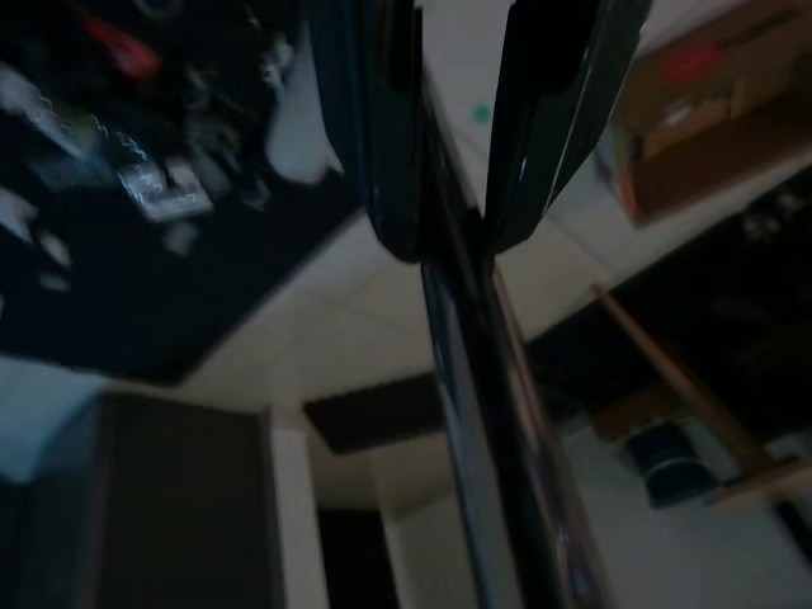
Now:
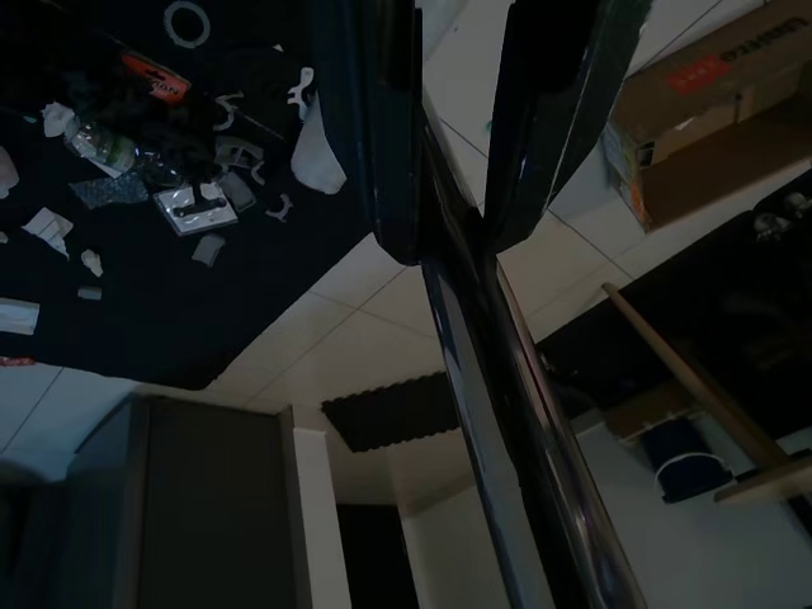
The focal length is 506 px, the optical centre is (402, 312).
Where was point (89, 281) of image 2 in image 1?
[55, 270]
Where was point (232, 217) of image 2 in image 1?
[207, 204]
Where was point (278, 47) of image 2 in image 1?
[254, 21]
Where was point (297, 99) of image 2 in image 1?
[273, 78]
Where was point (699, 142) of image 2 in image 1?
[691, 138]
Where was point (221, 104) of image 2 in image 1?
[192, 81]
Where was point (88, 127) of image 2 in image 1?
[49, 102]
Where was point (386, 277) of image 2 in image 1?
[372, 269]
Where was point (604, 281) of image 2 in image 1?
[594, 281]
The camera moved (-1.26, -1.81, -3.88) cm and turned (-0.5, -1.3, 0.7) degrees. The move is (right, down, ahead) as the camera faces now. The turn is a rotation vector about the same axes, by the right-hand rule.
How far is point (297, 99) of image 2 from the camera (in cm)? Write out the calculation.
In image 1: (273, 78)
Lens distortion: small
With the camera's turn undone = (273, 78) rotated by (0.5, 1.3, -0.7) degrees = (282, 75)
Disparity in y = 75 - 99 = -24 px
Pixels from centre = 75 - 312 = -237 px
Depth = (focal length * move down - pixels from centre * move ahead) / disparity = (506 * (-1.81) - (-237) * (-3.88)) / (-24) = (-915.86 - 919.56) / (-24) = -1835.42 / (-24) = 76.5 cm
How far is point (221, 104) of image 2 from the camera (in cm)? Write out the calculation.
In image 1: (192, 81)
Lens distortion: small
With the camera's turn undone = (192, 81) rotated by (0.5, 1.3, -0.7) degrees = (202, 80)
Disparity in y = 80 - 104 = -24 px
Pixels from centre = 80 - 312 = -232 px
Depth = (focal length * move down - pixels from centre * move ahead) / disparity = (506 * (-1.81) - (-232) * (-3.88)) / (-24) = (-915.86 - 900.16) / (-24) = -1816.02 / (-24) = 75.7 cm
